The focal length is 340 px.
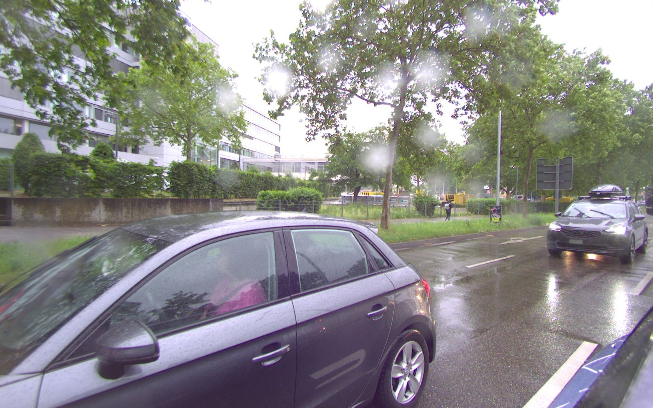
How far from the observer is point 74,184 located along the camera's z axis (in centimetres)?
1456

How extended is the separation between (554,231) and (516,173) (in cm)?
4020

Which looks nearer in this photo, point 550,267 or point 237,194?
point 550,267

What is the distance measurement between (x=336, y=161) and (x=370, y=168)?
10.9ft

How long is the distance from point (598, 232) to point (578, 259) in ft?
2.76

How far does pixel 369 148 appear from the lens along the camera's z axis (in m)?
34.0

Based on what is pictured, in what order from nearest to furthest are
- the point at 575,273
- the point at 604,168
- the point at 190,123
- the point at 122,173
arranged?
the point at 575,273 < the point at 122,173 < the point at 190,123 < the point at 604,168

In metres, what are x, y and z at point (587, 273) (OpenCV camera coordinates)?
(6.90, 1.84, 8.77)

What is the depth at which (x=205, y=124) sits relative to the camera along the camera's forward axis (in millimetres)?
26513

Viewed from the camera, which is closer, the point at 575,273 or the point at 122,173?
the point at 575,273

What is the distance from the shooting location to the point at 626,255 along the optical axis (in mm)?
8566

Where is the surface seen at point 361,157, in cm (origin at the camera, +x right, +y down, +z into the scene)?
(383, -400, 3267)

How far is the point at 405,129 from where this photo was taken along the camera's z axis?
1552 centimetres

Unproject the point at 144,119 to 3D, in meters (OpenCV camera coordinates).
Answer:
(-14.46, -6.34, 27.50)

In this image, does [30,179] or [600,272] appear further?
[30,179]

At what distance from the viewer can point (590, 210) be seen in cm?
1078

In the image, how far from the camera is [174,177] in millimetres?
17418

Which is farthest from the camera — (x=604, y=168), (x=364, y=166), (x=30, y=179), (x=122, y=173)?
(x=604, y=168)

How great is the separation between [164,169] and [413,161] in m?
13.1

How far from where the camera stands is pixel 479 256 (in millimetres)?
9211

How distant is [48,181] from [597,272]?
18610mm

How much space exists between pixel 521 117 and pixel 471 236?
12008 millimetres

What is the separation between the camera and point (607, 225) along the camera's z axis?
8.53m
